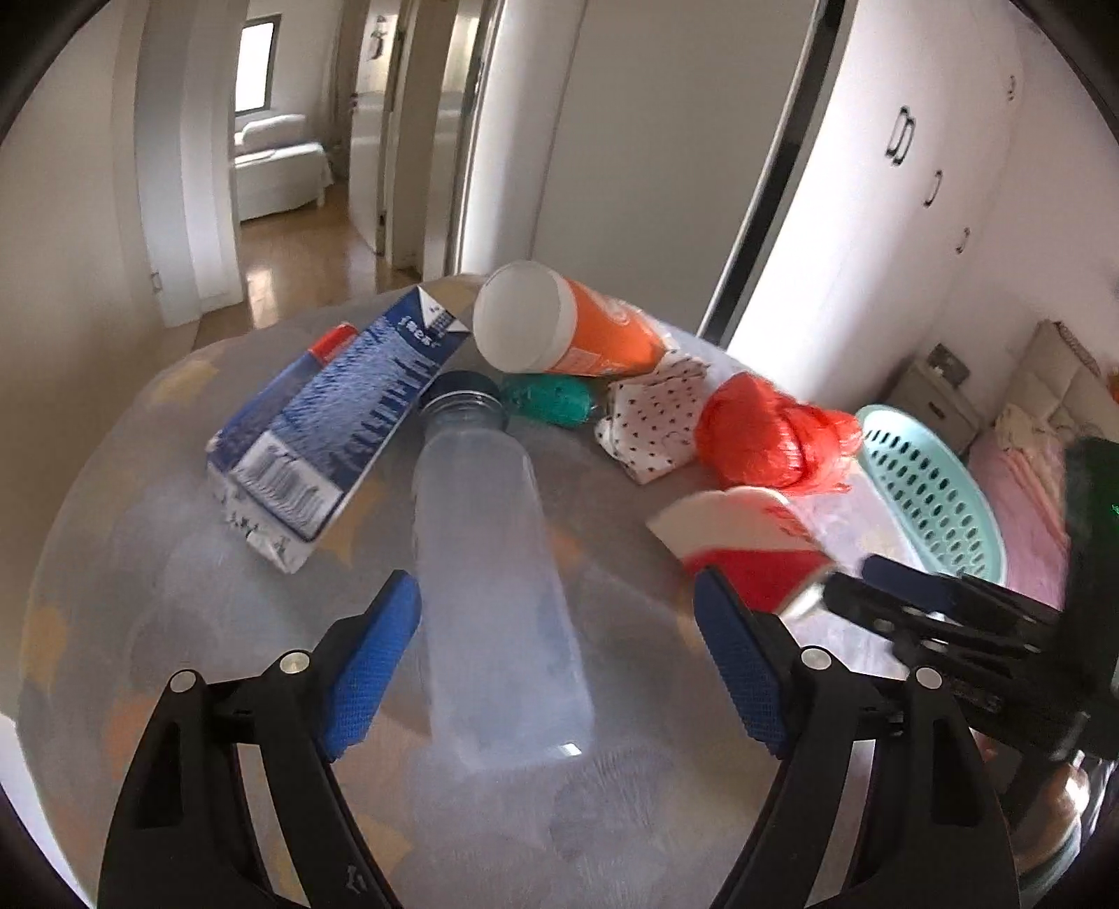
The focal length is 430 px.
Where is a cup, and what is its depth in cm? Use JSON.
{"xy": [538, 320], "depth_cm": 17.2}
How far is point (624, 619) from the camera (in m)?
0.173
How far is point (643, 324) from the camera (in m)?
0.222
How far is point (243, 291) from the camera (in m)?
1.592
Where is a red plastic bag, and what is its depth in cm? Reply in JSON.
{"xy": [755, 433], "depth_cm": 17.9}
